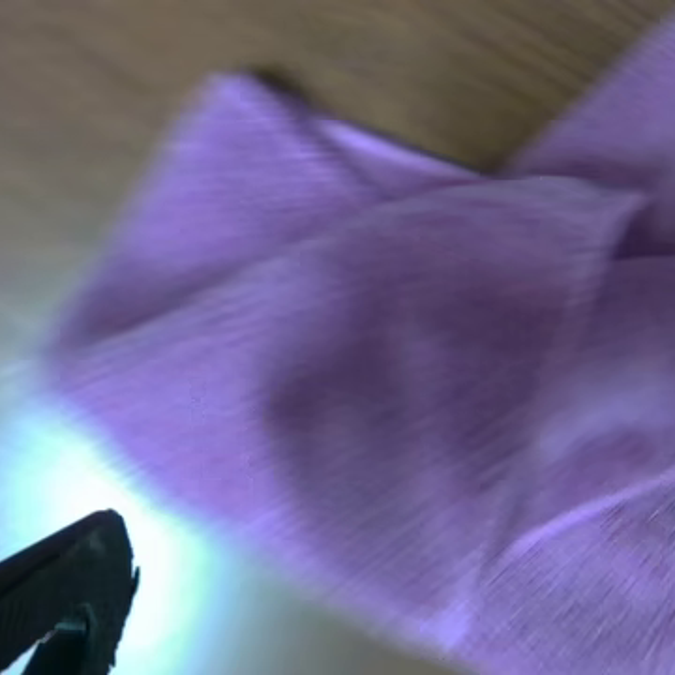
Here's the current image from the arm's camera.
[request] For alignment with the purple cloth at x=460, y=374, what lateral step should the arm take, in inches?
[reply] I'd say 0.5 in to the right.
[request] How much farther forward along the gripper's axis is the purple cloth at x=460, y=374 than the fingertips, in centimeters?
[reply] It's 7.5 cm.
